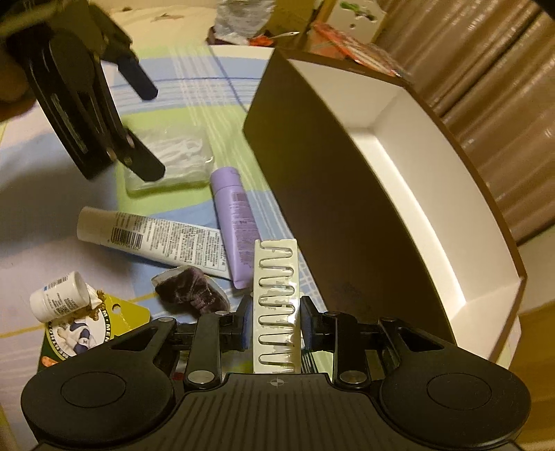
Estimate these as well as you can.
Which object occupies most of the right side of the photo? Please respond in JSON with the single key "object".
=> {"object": "open box"}
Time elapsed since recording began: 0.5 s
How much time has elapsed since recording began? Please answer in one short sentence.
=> The time elapsed since recording began is 0.5 s.
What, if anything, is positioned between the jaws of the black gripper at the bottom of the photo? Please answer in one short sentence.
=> A white, ridged strip with a row of slots is between the jaws of the gripper.
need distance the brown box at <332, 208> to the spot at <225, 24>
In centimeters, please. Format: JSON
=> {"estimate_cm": 114.1}
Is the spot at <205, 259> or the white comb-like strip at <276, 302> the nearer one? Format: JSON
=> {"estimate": "white comb-like strip at <276, 302>"}
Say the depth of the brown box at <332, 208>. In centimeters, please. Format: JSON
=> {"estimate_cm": 19.6}
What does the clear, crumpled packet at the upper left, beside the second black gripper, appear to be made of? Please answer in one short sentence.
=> The packet appears to be made of transparent plastic.
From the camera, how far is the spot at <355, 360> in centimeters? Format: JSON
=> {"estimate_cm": 6.4}
